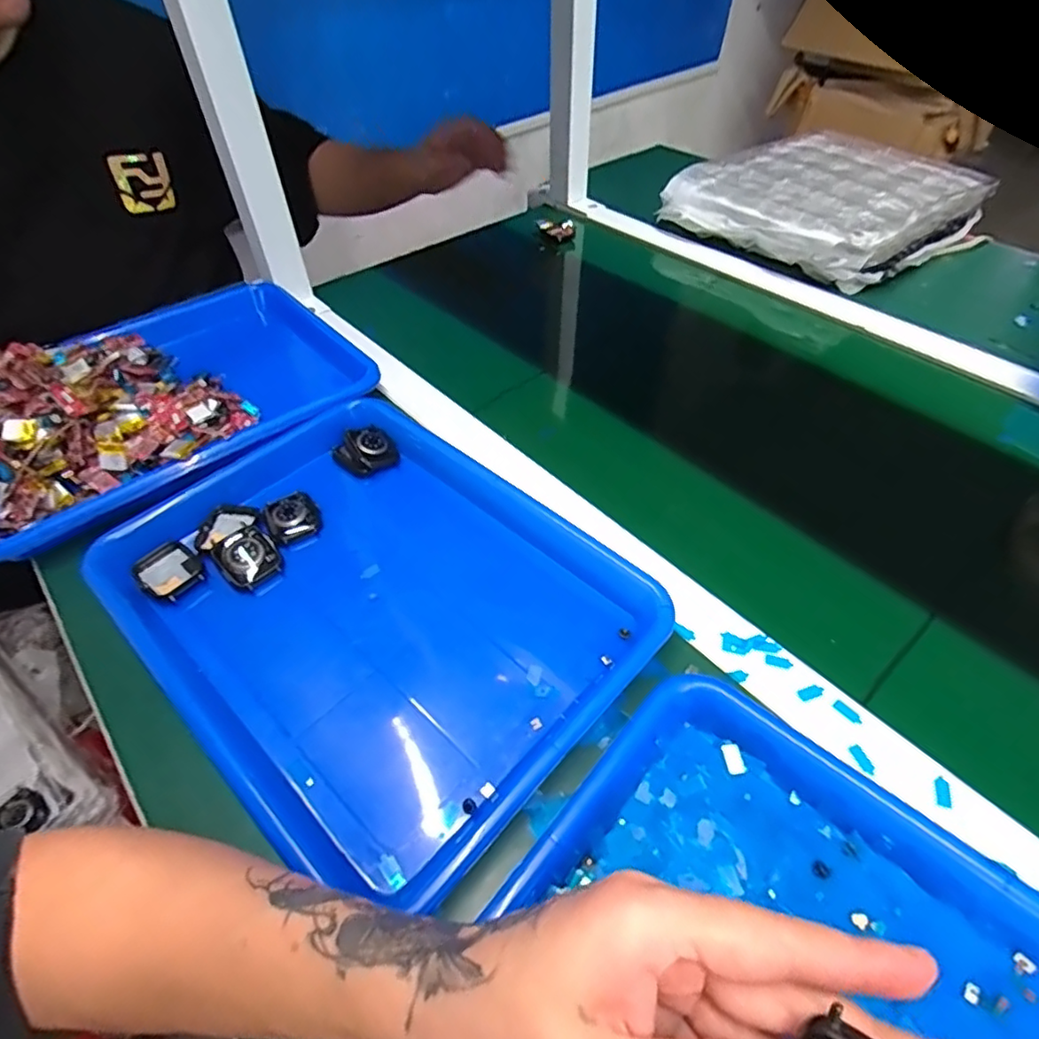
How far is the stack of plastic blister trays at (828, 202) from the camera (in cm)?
76.1
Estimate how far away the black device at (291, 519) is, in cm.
45.2
